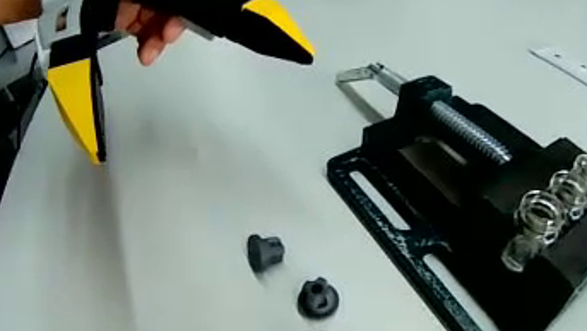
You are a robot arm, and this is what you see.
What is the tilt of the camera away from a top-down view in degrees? 50
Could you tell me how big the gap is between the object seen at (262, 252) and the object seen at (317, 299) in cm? 2.2
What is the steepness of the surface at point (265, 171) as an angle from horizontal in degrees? 0
